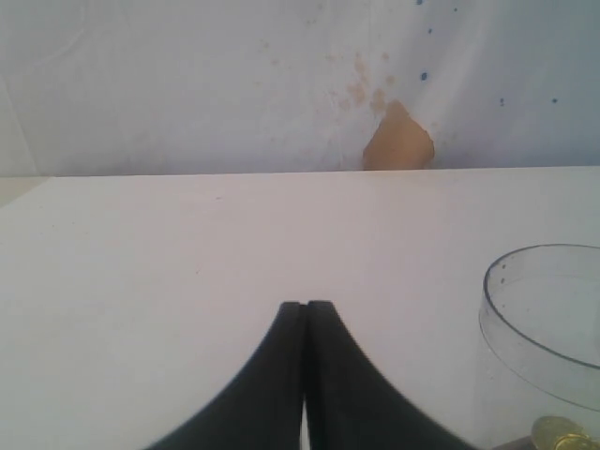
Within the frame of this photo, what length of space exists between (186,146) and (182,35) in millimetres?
147

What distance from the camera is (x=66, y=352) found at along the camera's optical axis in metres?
0.33

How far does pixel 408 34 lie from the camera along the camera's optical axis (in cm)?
54.3

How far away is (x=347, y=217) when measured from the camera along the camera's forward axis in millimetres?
494

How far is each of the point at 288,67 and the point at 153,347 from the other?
0.37 meters

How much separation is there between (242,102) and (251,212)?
165 millimetres

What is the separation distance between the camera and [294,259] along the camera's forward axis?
0.42 metres

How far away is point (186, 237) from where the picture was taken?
468mm

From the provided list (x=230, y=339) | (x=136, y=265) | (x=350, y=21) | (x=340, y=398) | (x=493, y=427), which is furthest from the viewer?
(x=350, y=21)

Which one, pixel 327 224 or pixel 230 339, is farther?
pixel 327 224

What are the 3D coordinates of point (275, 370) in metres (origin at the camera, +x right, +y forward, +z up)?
(-0.004, 0.082, -0.029)

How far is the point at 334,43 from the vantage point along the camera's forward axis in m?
0.55

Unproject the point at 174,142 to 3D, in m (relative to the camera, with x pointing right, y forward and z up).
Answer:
(-0.169, 0.633, 0.085)

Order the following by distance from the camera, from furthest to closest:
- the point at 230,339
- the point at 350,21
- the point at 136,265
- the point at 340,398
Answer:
the point at 350,21, the point at 136,265, the point at 230,339, the point at 340,398

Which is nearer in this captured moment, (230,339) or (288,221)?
(230,339)

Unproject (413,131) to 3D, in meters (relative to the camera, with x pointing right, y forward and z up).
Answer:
(0.152, 0.606, 0.095)

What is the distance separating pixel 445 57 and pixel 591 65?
0.555ft

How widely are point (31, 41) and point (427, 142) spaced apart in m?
0.51

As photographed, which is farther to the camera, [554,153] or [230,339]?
[554,153]

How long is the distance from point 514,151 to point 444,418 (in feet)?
1.44

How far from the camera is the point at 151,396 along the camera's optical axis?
11.51 inches

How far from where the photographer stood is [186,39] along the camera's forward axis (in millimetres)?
561

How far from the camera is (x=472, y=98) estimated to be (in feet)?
1.90
